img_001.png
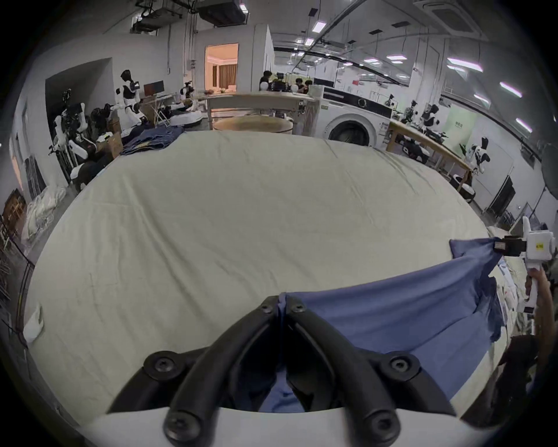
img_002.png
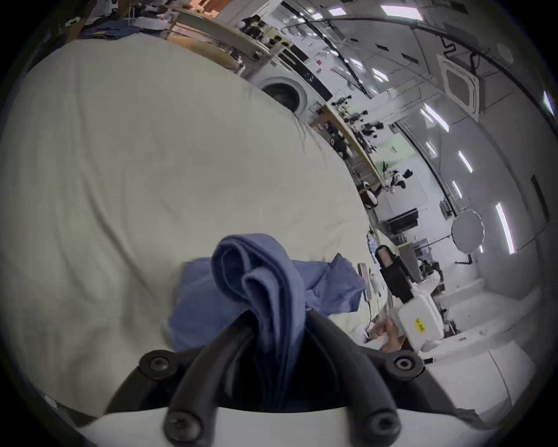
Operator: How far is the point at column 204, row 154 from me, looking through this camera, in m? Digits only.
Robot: 0.274
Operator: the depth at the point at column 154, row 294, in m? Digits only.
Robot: 0.142
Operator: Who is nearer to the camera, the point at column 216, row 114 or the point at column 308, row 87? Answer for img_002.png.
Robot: point at column 216, row 114
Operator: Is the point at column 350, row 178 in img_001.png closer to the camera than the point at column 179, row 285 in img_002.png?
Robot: no
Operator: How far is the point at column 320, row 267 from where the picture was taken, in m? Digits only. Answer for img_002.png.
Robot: 0.360
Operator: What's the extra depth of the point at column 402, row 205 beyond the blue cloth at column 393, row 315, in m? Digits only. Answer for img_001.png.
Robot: 0.241
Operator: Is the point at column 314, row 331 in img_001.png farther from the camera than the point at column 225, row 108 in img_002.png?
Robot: no
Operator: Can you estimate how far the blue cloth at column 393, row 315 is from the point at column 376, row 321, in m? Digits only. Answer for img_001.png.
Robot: 0.029
